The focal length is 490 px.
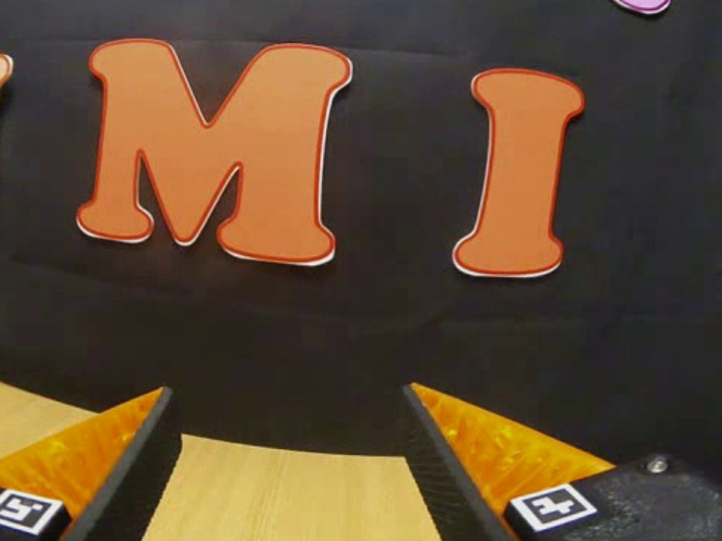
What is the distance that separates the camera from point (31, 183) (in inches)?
21.89

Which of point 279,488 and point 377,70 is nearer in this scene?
point 377,70

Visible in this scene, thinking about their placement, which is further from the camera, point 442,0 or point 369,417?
point 369,417

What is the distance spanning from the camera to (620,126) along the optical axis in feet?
1.77

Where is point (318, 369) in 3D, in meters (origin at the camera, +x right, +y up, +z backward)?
(-0.051, -0.144, -0.614)

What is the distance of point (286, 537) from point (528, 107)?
0.65 metres

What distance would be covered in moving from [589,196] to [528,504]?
566 mm

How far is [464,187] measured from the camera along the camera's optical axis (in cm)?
55.3

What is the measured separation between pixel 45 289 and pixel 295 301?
367mm

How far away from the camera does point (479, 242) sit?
56.9cm

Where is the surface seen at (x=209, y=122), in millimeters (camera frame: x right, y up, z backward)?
(-173, 197, -529)

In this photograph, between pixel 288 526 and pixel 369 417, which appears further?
pixel 369 417

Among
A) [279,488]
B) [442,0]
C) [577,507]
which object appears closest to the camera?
[577,507]

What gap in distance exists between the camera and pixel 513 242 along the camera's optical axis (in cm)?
56.9

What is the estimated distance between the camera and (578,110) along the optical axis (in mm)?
532

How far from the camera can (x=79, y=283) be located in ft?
1.94

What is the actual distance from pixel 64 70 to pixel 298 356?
1.768ft

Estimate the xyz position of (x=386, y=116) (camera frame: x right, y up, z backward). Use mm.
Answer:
(33, 197, -531)

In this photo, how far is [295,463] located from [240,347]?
24.6 cm

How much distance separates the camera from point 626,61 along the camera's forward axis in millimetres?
521

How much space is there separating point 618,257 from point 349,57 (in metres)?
0.44

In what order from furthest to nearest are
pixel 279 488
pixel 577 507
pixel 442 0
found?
pixel 279 488
pixel 442 0
pixel 577 507

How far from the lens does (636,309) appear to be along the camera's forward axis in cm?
60.1
